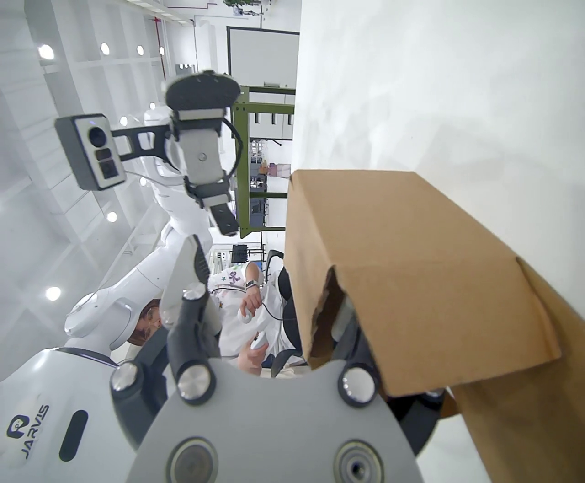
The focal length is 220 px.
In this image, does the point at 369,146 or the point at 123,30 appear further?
the point at 123,30

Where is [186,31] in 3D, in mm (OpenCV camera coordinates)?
(-2230, -4206, 4500)

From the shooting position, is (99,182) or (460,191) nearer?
(460,191)

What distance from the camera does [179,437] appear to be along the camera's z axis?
4.6 cm

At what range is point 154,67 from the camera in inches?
193.99

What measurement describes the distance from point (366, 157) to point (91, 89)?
5.377 m

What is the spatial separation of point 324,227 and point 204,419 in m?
0.069

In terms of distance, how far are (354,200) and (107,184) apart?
0.745ft

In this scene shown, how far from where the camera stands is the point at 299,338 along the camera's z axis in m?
0.813

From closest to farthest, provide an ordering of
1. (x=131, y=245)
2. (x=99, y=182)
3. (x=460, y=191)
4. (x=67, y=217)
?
(x=460, y=191) < (x=99, y=182) < (x=67, y=217) < (x=131, y=245)

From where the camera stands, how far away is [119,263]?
4495mm

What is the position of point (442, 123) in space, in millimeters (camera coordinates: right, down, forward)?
(87, -57, 118)

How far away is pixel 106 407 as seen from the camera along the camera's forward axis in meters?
0.322

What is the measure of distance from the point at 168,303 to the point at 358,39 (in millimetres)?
266

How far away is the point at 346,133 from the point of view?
241mm

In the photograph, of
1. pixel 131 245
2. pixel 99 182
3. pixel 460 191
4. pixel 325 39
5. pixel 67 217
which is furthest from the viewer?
pixel 131 245

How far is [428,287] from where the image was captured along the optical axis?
0.237 feet

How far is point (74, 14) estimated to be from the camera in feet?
9.629

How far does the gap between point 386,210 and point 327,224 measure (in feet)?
0.108

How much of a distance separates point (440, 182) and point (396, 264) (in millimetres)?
78

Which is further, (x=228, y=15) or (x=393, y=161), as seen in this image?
(x=228, y=15)

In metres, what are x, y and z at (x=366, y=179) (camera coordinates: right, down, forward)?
(0.045, -0.027, 0.127)

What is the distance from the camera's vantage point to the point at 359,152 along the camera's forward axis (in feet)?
0.709
